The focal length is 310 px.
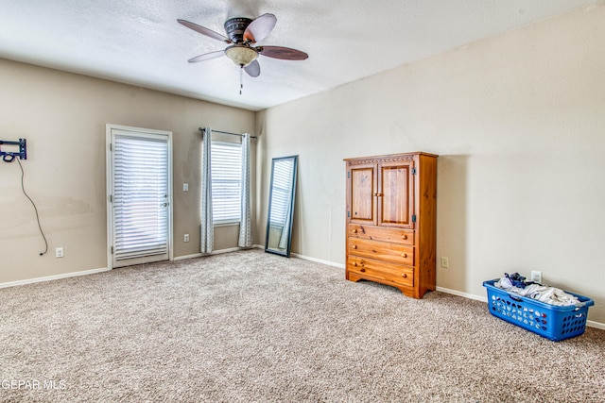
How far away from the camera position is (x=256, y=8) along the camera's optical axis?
2633 mm

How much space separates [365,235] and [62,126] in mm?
4109

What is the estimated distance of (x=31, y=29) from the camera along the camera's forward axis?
2.98m

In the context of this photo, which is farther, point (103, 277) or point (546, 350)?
point (103, 277)

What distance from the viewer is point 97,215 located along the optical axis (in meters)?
4.34

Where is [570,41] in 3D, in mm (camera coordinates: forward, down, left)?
(2680, -1371, -2300)

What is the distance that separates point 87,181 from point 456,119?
4713mm

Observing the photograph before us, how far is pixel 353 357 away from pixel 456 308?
1.46 meters

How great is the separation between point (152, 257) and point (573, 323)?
5.07 meters

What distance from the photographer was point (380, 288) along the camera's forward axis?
3670 mm

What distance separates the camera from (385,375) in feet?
6.42

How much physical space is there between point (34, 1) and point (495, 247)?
4656mm

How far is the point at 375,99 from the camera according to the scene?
4.15 m

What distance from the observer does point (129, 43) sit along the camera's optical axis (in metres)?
3.28

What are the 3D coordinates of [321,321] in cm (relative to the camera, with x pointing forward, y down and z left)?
(275, 106, -17)

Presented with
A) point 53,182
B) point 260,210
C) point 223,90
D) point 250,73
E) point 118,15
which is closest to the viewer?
point 118,15

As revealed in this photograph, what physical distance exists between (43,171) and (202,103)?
2498 mm

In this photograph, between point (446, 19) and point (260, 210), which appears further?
point (260, 210)

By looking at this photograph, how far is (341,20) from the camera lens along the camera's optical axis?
2.81 metres

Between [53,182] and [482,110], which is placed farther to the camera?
[53,182]

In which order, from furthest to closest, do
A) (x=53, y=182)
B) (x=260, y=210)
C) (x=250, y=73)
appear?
(x=260, y=210) > (x=53, y=182) > (x=250, y=73)

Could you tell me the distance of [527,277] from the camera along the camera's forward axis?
9.61ft

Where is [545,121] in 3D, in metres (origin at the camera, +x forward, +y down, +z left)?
(2.82, -0.73, -2.20)
